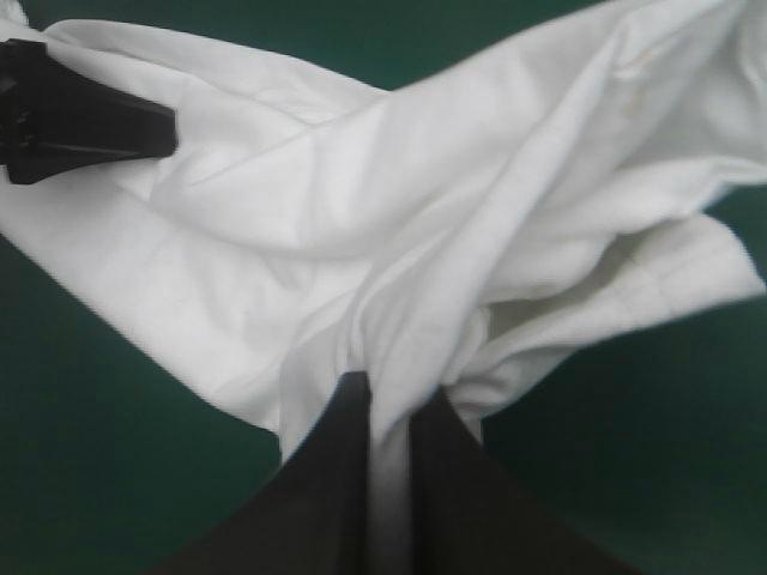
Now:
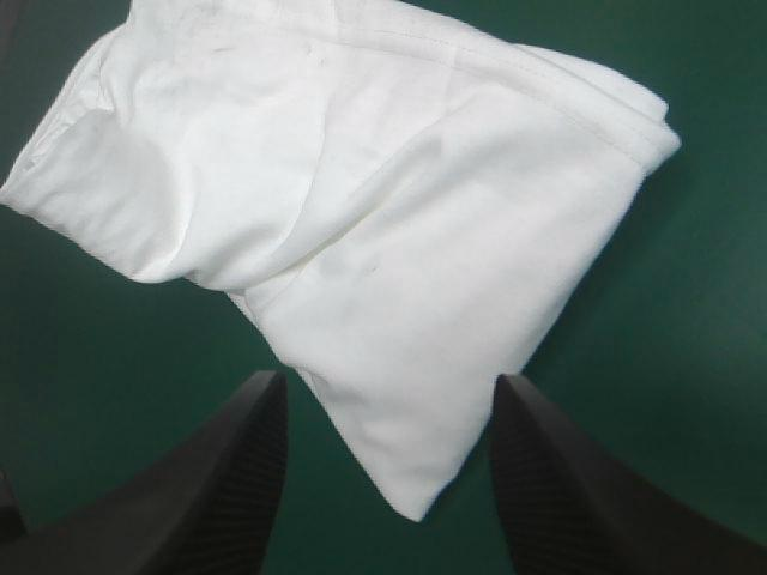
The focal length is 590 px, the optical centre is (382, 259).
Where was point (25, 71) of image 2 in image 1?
out of view
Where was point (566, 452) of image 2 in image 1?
on the gripper
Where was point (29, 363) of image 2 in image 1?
out of view
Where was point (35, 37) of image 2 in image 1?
out of view
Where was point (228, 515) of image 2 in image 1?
on the gripper
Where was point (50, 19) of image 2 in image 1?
out of view
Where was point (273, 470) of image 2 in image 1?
on the gripper
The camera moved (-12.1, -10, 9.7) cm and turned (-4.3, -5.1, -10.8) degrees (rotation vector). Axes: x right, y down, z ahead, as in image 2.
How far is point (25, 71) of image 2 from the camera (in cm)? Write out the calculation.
In image 1: out of view, so can't triangulate
Depth by eye: about 53.5 cm
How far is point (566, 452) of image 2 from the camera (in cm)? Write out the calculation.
In image 1: it moves with the camera, so can't triangulate
Depth by eye: about 8.8 cm
